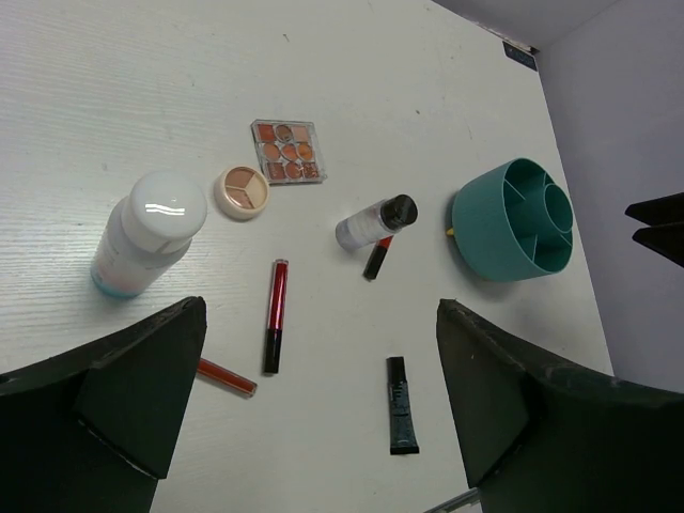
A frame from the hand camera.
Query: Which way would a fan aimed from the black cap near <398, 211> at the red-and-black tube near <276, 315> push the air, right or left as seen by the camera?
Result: Left
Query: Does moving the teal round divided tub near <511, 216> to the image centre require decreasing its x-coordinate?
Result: Yes
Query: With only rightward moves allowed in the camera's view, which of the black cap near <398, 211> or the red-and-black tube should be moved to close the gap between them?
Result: The red-and-black tube
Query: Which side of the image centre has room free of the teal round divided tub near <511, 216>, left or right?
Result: Left
